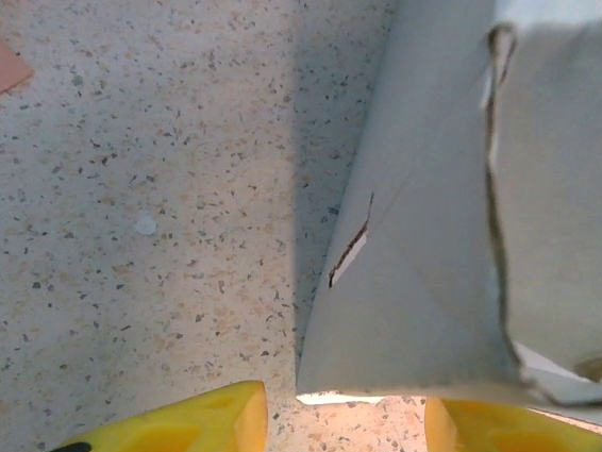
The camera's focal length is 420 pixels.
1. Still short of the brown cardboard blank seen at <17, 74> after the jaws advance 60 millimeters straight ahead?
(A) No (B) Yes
B
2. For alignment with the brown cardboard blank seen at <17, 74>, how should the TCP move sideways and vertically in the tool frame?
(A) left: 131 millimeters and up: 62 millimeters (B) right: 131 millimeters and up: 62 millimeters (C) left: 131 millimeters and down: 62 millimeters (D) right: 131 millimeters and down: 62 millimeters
A
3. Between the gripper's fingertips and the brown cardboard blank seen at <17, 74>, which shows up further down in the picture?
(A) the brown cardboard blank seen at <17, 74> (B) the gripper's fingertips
B
